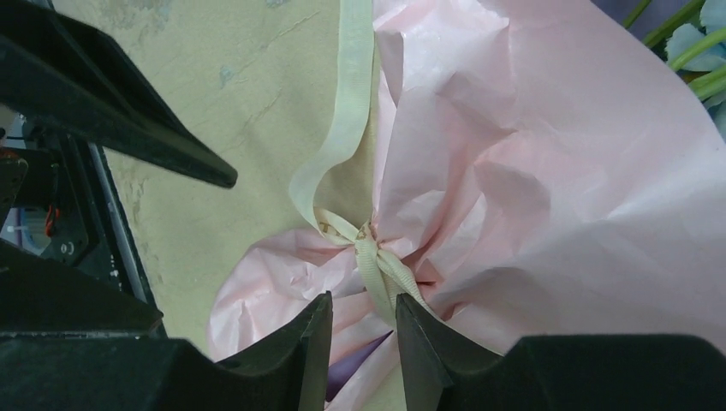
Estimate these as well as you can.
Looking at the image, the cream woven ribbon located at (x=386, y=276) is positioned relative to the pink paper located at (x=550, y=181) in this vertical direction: down.
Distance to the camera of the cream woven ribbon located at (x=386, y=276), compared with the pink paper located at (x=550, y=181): farther.
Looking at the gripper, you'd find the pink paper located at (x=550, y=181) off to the right in this shot.
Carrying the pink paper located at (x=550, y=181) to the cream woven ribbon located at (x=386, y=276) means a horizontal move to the left in the frame.
